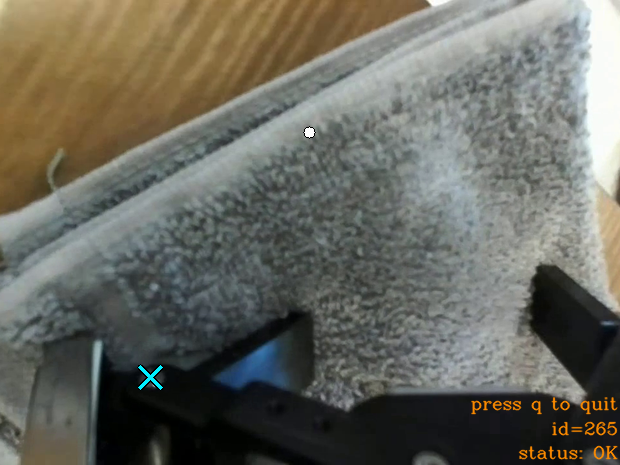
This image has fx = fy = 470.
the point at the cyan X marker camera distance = 10 centimetres
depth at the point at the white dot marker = 11 centimetres
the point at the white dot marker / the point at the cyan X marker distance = 6 centimetres
